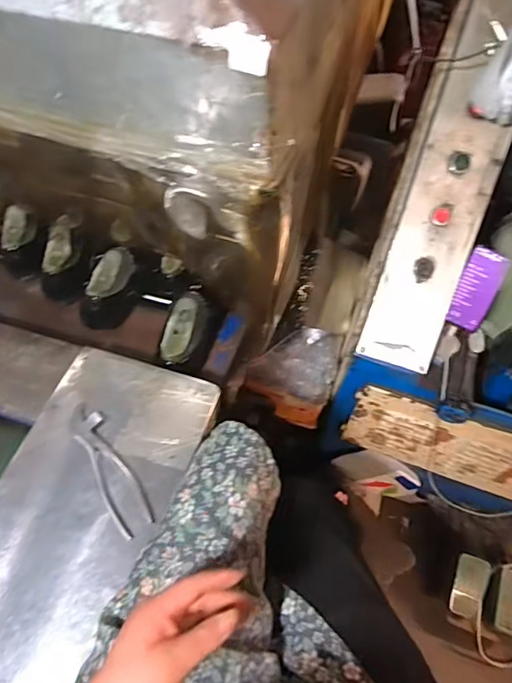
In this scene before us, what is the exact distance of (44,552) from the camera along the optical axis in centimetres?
56.9

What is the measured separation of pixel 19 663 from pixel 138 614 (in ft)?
0.799

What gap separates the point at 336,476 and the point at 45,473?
873 mm

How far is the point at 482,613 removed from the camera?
116.5cm

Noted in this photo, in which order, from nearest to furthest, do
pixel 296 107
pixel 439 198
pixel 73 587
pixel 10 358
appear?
pixel 296 107 → pixel 73 587 → pixel 10 358 → pixel 439 198

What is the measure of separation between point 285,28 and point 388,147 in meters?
1.317

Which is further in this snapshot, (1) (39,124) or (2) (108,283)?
(2) (108,283)

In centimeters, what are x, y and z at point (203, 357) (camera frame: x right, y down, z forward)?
(-8.7, 2.6, 79.6)

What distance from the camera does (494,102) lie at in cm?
72.2

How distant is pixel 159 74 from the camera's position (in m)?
0.437

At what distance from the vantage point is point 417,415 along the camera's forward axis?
3.111ft

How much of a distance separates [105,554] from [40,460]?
0.148 metres

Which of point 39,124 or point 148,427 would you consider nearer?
point 39,124

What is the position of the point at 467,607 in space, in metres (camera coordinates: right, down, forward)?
(0.516, 0.649, 1.170)

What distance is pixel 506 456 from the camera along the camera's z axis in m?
0.950

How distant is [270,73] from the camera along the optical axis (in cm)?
40.6

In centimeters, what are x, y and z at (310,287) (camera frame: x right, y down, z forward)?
(12.2, -12.1, 107.2)

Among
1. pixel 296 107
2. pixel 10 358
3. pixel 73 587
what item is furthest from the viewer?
pixel 10 358

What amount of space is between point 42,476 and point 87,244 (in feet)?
1.554

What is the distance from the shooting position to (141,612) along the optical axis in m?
0.390

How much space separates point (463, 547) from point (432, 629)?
0.228 meters

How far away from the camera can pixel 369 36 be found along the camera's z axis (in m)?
0.968

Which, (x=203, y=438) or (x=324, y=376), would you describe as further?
(x=324, y=376)
